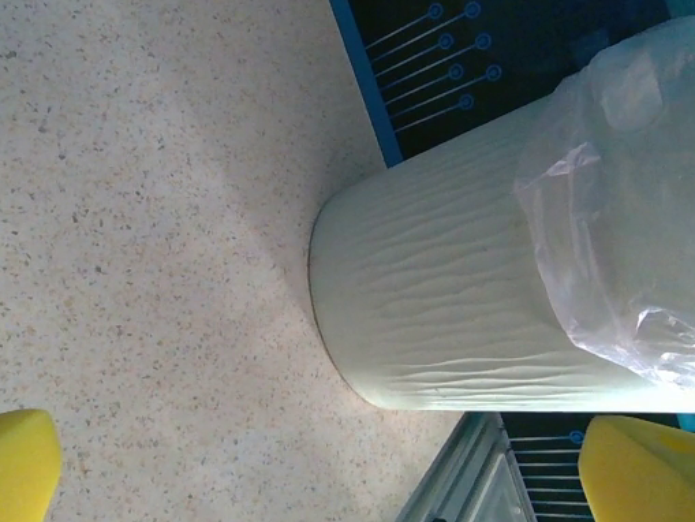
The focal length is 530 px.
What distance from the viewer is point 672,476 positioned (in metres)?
0.07

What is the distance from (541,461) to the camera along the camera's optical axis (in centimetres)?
69.8

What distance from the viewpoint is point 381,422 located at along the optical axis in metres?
0.49

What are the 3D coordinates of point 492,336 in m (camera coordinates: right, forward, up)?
(0.096, 0.363, -0.050)

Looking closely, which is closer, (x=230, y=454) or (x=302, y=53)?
(x=230, y=454)

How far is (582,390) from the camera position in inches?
14.12

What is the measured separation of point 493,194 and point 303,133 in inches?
8.26

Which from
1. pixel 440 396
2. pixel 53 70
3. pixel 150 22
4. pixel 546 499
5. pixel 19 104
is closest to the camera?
pixel 19 104

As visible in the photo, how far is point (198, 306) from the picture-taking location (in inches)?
13.71

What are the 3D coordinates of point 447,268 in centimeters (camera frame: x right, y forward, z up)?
(6.8, 37.2, -0.5)

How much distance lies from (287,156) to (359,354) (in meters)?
0.18

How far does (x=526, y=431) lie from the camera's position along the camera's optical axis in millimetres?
697

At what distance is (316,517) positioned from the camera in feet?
1.30

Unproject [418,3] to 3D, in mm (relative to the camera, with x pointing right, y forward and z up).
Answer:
(83, 617, 301)

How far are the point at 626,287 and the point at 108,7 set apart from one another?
36.3 centimetres

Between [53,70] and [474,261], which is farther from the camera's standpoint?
[474,261]

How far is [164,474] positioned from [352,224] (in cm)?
23.4

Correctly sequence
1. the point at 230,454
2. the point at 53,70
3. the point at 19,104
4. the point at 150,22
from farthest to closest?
the point at 150,22 > the point at 230,454 > the point at 53,70 > the point at 19,104

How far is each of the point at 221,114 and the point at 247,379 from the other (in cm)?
20.3

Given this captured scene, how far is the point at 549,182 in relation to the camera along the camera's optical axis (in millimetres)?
320

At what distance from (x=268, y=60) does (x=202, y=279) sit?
22.9cm

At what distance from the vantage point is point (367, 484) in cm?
45.4

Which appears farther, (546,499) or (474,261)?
(546,499)
